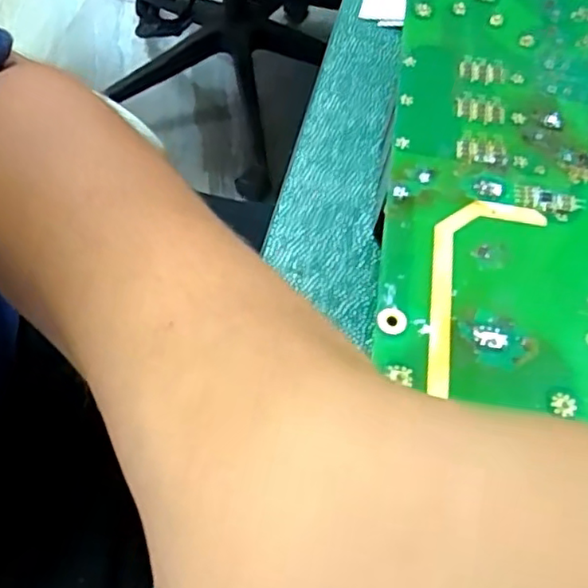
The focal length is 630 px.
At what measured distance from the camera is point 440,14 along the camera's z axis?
9.37 inches

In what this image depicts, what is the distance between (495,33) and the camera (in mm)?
234

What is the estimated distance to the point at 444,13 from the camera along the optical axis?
23.9 centimetres

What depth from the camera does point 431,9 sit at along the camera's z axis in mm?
237

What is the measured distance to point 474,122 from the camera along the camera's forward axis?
20.9cm
